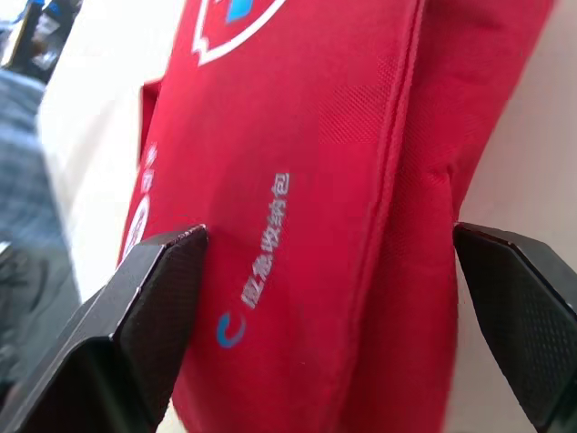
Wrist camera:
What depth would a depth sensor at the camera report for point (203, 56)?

Approximately 13.8 cm.

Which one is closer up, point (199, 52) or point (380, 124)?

The nearer one is point (380, 124).

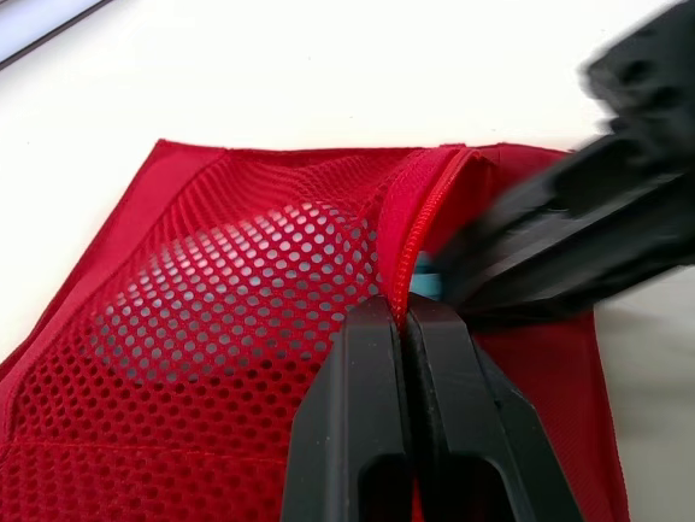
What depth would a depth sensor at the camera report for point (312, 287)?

Approximately 12.8 cm.

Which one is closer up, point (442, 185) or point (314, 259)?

The nearer one is point (442, 185).

